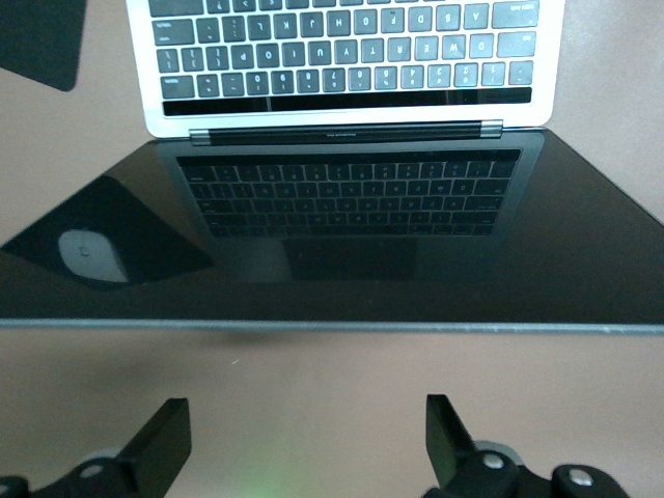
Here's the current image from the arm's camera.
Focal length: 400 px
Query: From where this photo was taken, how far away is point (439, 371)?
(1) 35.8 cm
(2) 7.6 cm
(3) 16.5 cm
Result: 1
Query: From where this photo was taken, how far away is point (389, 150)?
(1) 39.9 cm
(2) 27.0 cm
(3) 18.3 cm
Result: 2
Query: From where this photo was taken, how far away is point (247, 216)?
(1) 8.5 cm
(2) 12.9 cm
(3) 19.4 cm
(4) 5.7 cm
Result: 3
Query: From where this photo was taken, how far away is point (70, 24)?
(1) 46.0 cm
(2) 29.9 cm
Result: 2
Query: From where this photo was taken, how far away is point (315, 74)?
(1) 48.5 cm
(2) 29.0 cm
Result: 2
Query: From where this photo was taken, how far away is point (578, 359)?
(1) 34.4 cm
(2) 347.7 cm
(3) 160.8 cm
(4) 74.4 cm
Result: 1
